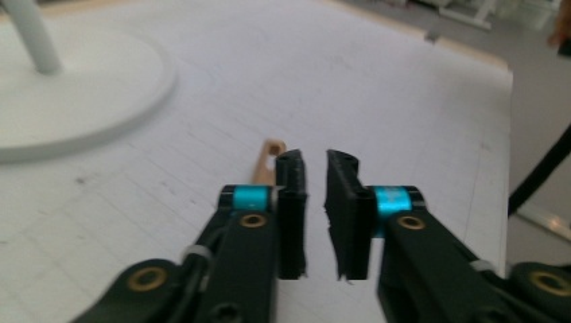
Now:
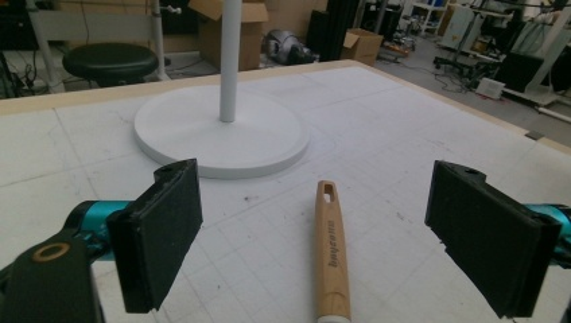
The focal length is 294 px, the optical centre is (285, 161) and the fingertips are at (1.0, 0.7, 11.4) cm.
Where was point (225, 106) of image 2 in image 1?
[35, 53]
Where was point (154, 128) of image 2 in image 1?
out of view
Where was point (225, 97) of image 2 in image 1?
[29, 41]
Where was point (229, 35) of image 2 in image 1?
out of view
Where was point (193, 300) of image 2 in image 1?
out of view
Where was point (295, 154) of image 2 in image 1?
[153, 102]
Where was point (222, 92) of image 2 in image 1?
[23, 34]
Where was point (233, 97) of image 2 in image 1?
[45, 39]
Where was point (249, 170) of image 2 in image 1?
[84, 138]
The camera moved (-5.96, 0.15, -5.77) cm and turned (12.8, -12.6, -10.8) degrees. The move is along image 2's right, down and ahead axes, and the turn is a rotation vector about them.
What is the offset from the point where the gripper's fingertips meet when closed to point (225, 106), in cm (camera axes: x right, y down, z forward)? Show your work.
In image 1: (35, 53)
Lens distortion: small
Corrected for the turn = (35, 53) rotated by (-12.8, 12.6, 10.8) degrees = (154, 101)
Shift in x = 154 - 225 = -71 px
Pixels from centre = 154 - 285 = -131 px
Depth = (focal length * move right - pixels from centre * move ahead) / shift = (294 * (-5.96) - (-131) * (-5.77)) / (-71) = (-1752.24 - 755.87) / (-71) = -2508.11 / (-71) = 35.3 cm
Right of the camera = (x - centre x) * depth / focal length = (225 - 285) * 35.3 / 294 = -7.2 cm
Down from the camera = (y - centre y) * depth / focal length = (106 - 161) * 35.3 / 294 = -6.6 cm
Offset = (right, down, depth) - fingertips = (-7.2, -6.6, 35.3) - (1.0, 0.7, 11.4) = (-8.2, -7.3, 23.9) cm
Is that point where the fingertips would close? no
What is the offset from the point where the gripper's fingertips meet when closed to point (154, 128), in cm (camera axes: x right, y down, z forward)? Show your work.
In image 1: out of view, so can't triangulate
Depth by eye ~ 32.4 cm
Right of the camera ~ -14.6 cm
Down from the camera ~ -3.7 cm
Offset = (right, down, depth) - fingertips = (-14.6, -3.7, 32.4) - (1.0, 0.7, 11.4) = (-15.6, -4.4, 21.0) cm
Is that point where the fingertips would close? no
